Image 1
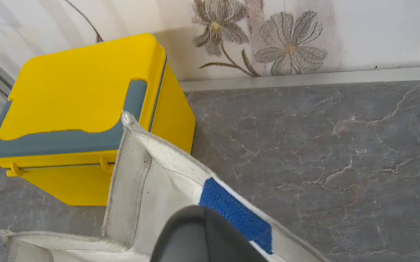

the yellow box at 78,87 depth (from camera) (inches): 15
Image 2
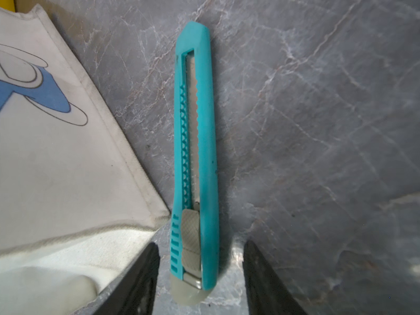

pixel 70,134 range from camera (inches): 5
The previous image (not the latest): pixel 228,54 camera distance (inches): 21
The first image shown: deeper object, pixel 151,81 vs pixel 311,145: pixel 311,145
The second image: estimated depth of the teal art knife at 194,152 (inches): 4
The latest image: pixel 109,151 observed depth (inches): 5
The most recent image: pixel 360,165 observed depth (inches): 3
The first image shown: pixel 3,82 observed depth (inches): 28
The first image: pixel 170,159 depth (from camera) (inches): 8
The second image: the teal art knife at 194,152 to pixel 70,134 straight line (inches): 4
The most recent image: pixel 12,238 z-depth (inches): 3
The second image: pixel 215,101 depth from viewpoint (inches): 4
